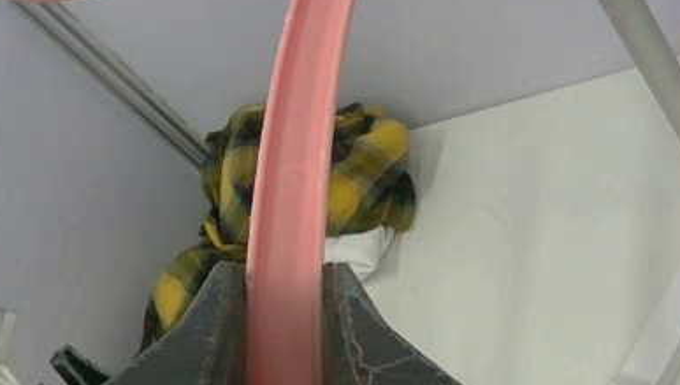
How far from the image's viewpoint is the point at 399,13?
823 millimetres

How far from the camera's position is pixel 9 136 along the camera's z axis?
0.897 meters

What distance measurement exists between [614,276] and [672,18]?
0.266 m

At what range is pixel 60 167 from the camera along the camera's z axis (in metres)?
0.943

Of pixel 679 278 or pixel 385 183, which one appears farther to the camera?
pixel 385 183

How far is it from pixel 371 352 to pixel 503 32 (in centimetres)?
75.4

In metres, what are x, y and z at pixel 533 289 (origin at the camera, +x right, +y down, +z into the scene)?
(0.173, 0.087, 0.697)

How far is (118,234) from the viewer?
0.993 meters

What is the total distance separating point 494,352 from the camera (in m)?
0.677

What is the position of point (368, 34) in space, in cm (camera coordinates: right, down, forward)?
(3.0, -17.8, 85.9)

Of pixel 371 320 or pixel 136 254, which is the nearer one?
pixel 371 320

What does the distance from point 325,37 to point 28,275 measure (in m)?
0.812

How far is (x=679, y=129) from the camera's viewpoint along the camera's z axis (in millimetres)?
552

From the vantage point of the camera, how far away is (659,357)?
0.565 m

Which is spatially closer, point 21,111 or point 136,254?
point 21,111

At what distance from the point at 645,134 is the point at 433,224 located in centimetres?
23.0

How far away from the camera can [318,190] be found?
0.491 ft

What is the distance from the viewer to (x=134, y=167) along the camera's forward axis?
1032mm

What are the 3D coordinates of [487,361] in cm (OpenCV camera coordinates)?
(12.9, 14.9, 67.7)

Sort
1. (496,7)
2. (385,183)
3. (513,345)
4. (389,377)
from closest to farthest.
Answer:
(389,377)
(513,345)
(496,7)
(385,183)

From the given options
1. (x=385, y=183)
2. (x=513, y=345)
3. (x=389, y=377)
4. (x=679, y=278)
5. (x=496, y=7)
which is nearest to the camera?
(x=389, y=377)

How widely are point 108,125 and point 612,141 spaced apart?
24.95 inches

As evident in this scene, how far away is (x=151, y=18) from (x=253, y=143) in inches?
8.52
